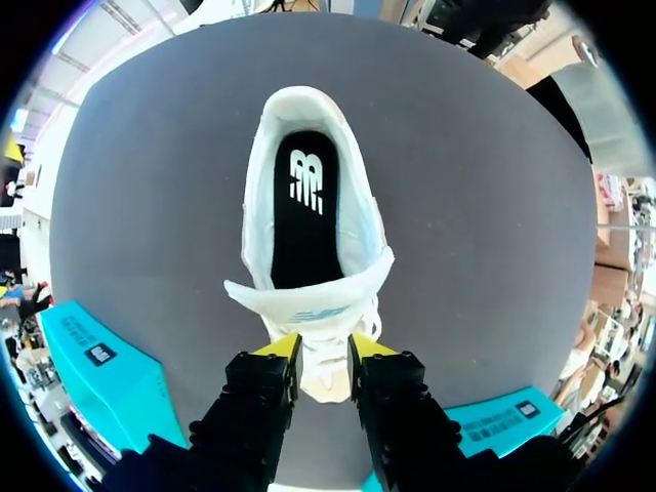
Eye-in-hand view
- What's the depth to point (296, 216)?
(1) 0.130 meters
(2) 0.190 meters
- (2)
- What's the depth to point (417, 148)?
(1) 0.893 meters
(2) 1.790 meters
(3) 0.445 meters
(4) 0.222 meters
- (4)
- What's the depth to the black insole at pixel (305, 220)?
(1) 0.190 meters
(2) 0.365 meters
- (1)
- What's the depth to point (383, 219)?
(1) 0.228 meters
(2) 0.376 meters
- (1)
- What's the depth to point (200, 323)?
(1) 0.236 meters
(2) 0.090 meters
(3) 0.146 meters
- (1)
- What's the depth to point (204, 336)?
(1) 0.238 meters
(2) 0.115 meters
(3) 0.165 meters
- (1)
